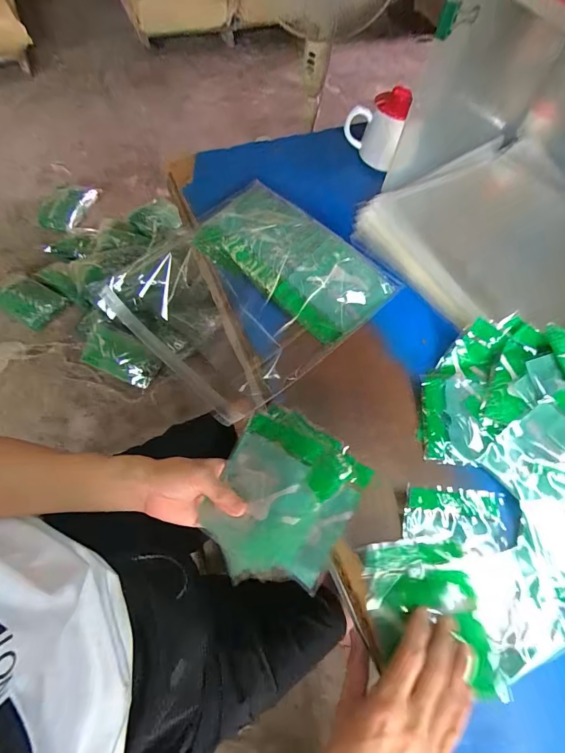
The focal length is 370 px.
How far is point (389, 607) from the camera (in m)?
0.354
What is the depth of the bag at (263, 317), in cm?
52.1
